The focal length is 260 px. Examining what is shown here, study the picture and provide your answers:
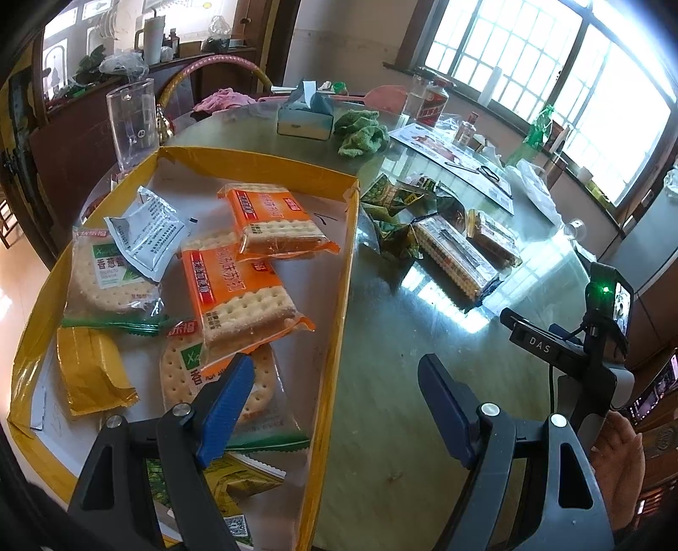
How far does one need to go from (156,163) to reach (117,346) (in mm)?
187

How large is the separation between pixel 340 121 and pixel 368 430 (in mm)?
435

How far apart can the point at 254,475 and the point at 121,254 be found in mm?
161

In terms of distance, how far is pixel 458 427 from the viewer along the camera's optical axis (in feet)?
0.22

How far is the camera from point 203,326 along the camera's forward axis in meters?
0.12

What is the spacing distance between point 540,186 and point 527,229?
0.765 feet

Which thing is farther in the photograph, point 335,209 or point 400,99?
point 400,99

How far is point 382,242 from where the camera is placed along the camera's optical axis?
9.00 inches

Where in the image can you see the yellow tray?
[339, 296]

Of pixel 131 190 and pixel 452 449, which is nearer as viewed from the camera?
pixel 452 449

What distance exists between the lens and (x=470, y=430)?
63 mm

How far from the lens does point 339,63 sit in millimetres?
1185

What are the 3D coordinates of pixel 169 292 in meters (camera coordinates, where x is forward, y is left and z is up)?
(0.156, 0.116, -0.004)

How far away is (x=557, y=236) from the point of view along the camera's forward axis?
45.7 cm

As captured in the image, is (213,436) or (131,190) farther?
(131,190)

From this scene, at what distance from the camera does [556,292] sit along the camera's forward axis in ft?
1.10

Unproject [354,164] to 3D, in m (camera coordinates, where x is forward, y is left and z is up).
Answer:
(0.348, -0.026, 0.176)

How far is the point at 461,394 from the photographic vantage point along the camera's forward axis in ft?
0.26
